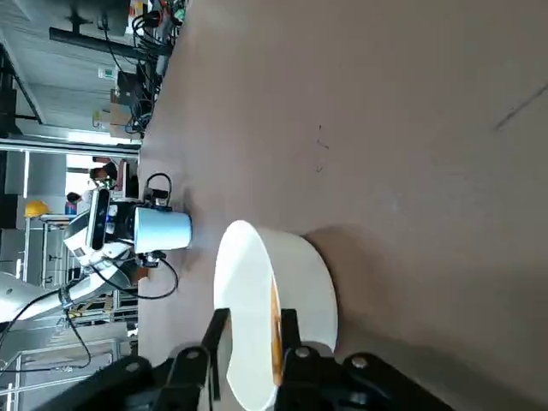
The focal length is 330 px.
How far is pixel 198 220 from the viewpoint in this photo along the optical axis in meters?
0.517

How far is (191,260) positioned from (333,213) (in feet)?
1.301

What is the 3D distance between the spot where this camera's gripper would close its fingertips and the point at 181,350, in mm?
53

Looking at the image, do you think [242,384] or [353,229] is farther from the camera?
[242,384]

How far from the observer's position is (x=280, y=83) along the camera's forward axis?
0.278 meters

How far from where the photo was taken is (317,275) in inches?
7.74

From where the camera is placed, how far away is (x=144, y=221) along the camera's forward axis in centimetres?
51.0

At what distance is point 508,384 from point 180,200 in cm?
60.8

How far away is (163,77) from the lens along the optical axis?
0.927 m

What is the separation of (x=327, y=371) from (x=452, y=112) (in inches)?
4.41

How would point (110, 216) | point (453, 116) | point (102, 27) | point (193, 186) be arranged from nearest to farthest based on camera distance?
1. point (453, 116)
2. point (193, 186)
3. point (110, 216)
4. point (102, 27)

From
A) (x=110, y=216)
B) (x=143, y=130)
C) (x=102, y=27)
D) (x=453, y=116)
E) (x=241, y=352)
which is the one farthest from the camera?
(x=143, y=130)

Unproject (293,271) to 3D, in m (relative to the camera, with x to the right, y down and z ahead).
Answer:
(0.010, 0.036, 0.186)

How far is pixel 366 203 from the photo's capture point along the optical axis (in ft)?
0.597

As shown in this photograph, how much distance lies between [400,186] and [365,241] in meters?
0.038

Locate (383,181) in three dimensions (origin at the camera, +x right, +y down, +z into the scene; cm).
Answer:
(5.6, -1.3, 17.1)

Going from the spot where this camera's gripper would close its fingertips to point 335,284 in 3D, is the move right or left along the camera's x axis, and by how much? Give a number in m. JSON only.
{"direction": "right", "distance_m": 0.046}

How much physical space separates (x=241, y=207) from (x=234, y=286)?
10.5 centimetres

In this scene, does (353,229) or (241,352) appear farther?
(241,352)

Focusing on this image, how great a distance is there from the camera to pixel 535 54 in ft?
0.361

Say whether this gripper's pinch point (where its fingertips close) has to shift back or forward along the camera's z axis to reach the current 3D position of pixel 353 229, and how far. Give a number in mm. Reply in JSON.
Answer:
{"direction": "forward", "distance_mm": 35}

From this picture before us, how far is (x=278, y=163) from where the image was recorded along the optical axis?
278mm

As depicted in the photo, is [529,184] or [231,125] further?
[231,125]

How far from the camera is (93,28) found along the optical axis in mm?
1145

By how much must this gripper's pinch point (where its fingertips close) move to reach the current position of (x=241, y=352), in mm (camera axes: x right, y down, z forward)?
(-16, 53, 89)

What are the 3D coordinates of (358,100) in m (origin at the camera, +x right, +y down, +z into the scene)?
(0.048, -0.061, 0.189)

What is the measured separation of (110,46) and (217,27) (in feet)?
3.090
